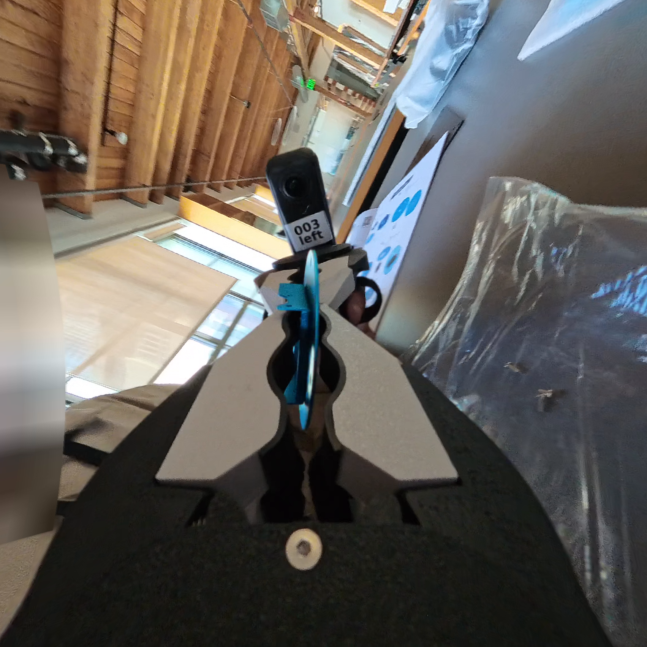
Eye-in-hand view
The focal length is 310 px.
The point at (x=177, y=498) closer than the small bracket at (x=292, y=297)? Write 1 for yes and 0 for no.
1
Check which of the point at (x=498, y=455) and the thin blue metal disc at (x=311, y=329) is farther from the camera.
The thin blue metal disc at (x=311, y=329)
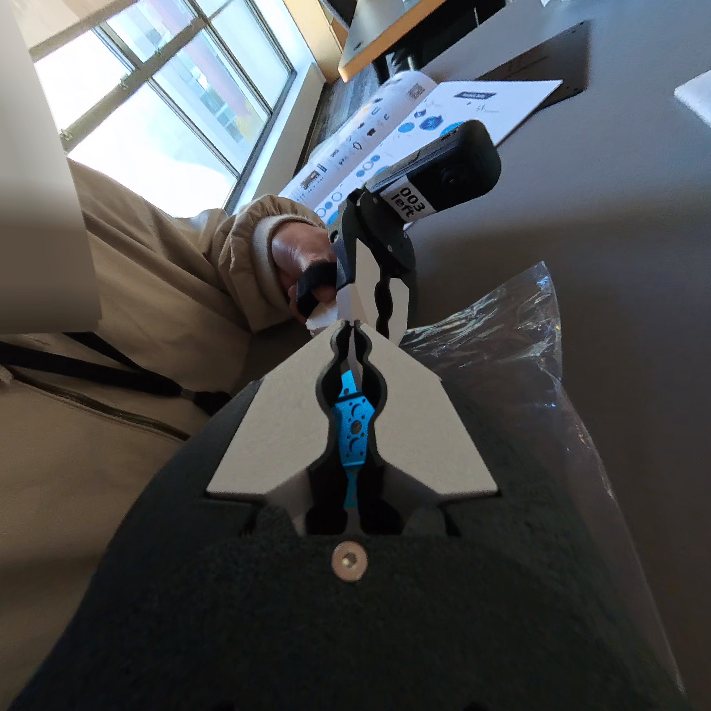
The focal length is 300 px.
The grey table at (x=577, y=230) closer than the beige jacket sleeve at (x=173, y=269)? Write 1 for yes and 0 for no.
1
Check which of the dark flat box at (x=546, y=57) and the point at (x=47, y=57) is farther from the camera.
The point at (x=47, y=57)
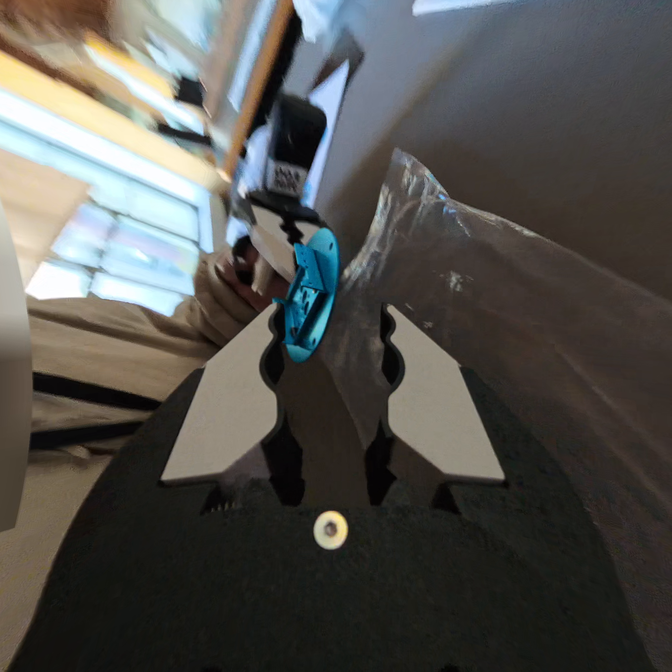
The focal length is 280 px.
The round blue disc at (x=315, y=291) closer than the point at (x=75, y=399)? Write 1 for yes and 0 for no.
1
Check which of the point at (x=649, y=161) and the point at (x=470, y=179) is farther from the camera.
The point at (x=470, y=179)
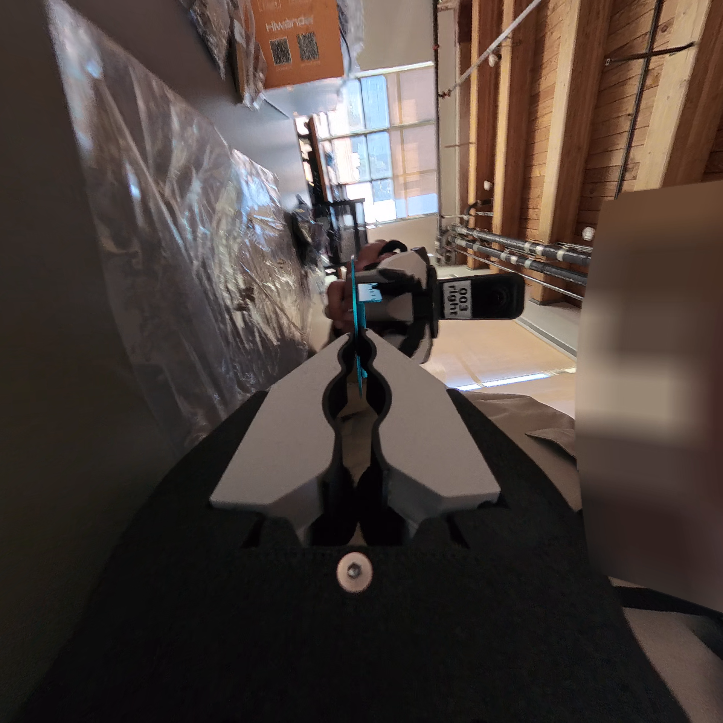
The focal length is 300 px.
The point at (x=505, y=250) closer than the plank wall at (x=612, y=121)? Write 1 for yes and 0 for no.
0
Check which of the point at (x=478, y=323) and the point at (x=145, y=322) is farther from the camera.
The point at (x=478, y=323)
